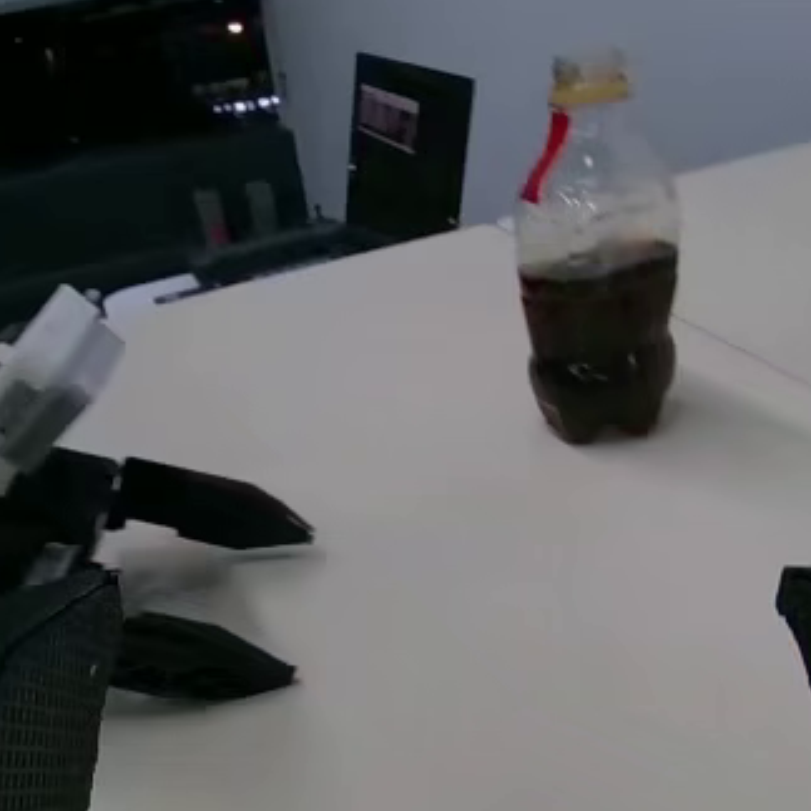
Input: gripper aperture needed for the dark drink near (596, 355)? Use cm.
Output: 6.8 centimetres.
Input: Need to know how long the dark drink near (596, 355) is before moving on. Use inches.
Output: 6.1 inches.
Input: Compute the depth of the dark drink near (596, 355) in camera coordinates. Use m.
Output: 0.405 metres.
